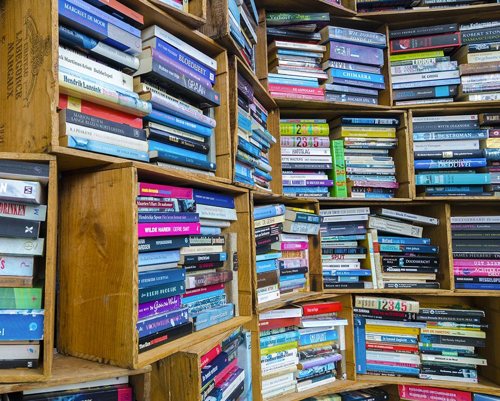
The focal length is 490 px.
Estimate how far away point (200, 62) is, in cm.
151.5
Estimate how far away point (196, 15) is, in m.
1.44
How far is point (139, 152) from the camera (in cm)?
124.9
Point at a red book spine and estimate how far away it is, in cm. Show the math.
Pixel: (98, 111)
Opposite edges: (59, 100), (142, 124)
Size in the image = sqrt((142 - 59)**2 + (124 - 100)**2) = 86 px
Actual size ~ 21.2 cm
Distance from the camera = focal length * actual size / size in the image = 490 * 21.2 / 86 = 120.8 cm
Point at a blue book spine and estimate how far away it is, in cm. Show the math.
Pixel: (106, 148)
Opposite edges: (66, 137), (148, 158)
Size in the image = sqrt((148 - 66)**2 + (158 - 137)**2) = 85 px
Actual size ~ 20.0 cm
Distance from the camera = focal length * actual size / size in the image = 490 * 20.0 / 85 = 115.3 cm
